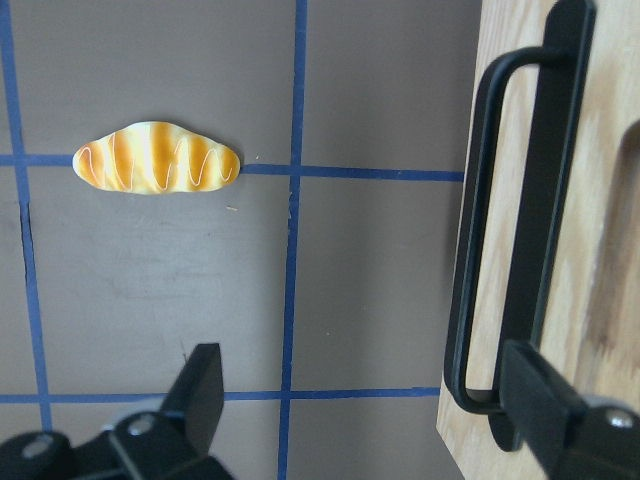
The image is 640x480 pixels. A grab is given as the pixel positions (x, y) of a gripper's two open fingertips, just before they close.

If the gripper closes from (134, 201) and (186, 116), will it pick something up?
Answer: Yes

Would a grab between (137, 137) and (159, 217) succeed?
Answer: No

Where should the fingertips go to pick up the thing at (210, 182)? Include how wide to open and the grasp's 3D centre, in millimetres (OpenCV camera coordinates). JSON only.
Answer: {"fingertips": [[156, 110], [165, 201]], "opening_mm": 79, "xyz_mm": [-145, -71, 406]}

